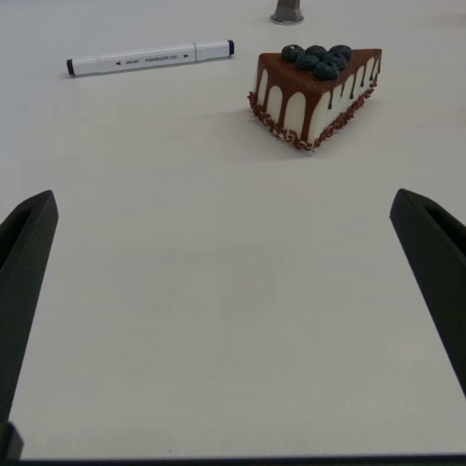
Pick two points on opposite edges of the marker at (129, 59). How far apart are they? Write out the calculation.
Actual size ≈ 15.1 cm
Edge pixels: (67, 67), (233, 47)
Size in the image = √((233 − 67)² + (67 − 47)²) = 167 px
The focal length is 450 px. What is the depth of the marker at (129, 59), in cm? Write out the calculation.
Depth = focal length × actual size ÷ size in the image = 450 × 15.1 ÷ 167 = 40.7 cm
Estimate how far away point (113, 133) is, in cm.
32.7
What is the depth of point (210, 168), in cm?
29.0
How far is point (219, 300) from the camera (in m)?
0.213
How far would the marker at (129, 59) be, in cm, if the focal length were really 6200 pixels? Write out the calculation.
Depth = focal length × actual size ÷ size in the image = 6200 × 15.1 ÷ 167 = 560.6 cm
